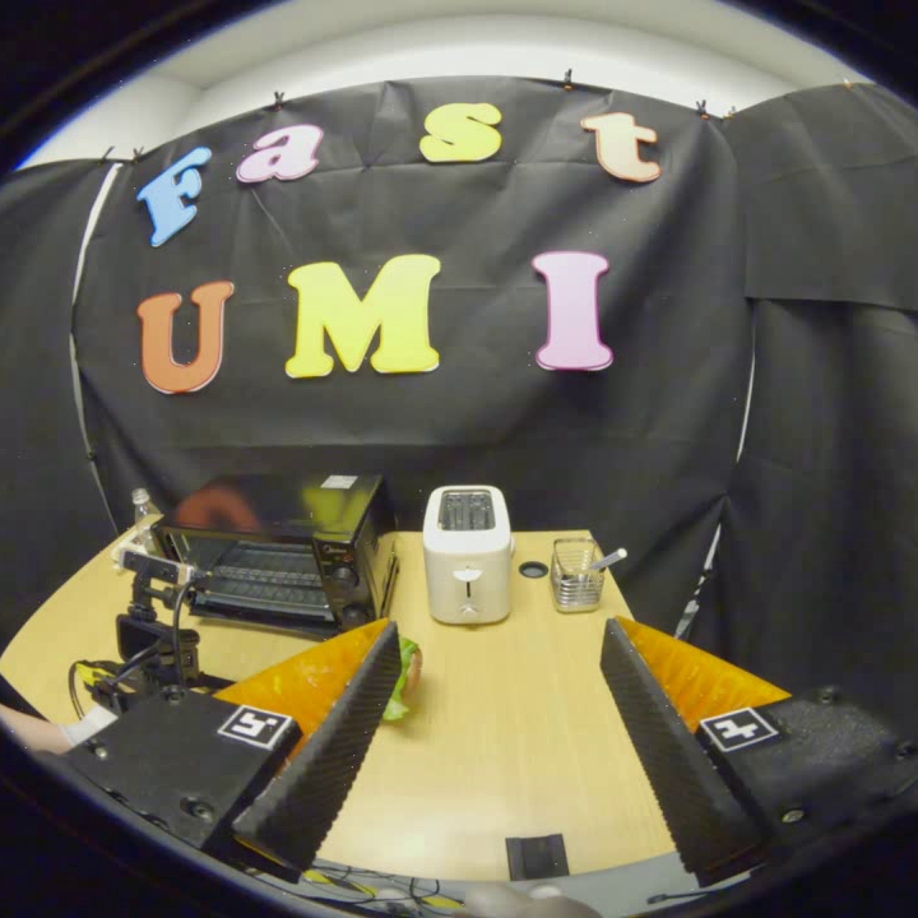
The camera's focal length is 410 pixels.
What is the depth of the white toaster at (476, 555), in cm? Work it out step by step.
True size ≈ 12.0 cm
Edge pixels: (425, 555), (511, 555)
Size in pixels = 511 - 425 = 86 px
Distance = focal length × true size / size in pixels = 410 × 12.0 / 86 = 57.2 cm
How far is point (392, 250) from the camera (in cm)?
78.4
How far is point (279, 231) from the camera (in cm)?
72.8
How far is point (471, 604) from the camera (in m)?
0.57
